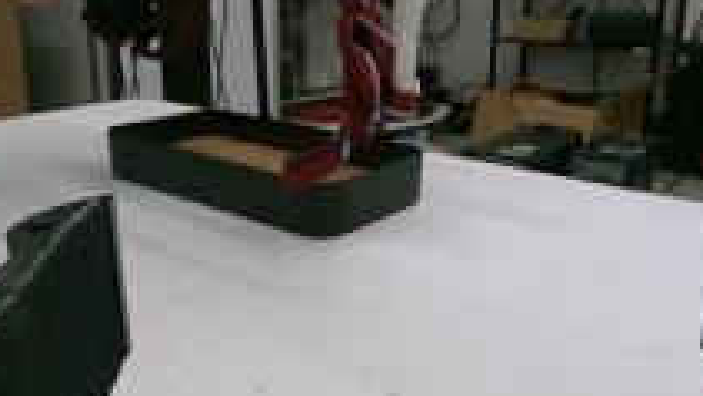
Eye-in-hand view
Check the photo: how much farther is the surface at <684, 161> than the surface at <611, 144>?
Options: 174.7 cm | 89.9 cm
89.9 cm

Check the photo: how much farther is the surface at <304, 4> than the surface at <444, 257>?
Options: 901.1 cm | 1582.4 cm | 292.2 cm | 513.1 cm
292.2 cm

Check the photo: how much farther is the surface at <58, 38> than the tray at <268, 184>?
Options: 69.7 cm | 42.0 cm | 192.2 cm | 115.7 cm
192.2 cm

